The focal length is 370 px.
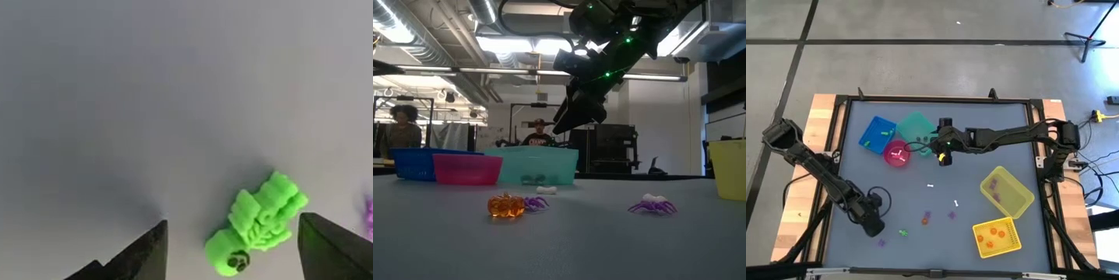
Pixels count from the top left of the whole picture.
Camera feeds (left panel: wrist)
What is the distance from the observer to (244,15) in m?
0.093

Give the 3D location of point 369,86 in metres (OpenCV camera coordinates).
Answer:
(0.058, -0.017, 0.118)

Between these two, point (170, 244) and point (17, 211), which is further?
point (170, 244)

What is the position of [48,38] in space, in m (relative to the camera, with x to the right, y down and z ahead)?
(-0.029, -0.021, 0.080)

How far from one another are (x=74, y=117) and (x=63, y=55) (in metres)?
0.014

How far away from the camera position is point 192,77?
95mm

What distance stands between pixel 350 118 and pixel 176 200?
0.063m

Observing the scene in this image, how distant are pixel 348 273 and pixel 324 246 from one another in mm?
11

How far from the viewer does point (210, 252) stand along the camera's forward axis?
11.6cm

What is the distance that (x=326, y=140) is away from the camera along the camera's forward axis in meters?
0.121

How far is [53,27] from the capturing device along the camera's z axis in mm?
79

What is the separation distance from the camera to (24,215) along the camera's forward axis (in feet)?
0.307

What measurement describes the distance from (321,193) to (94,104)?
8.6 cm

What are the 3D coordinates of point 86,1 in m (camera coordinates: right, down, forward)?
(-0.021, -0.029, 0.080)

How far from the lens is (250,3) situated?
93 mm

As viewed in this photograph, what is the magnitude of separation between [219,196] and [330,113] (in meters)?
0.043

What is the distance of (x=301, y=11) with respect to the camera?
9.9 centimetres

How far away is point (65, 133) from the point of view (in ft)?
0.292

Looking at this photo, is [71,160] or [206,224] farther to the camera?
[206,224]

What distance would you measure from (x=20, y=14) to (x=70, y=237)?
2.26 inches
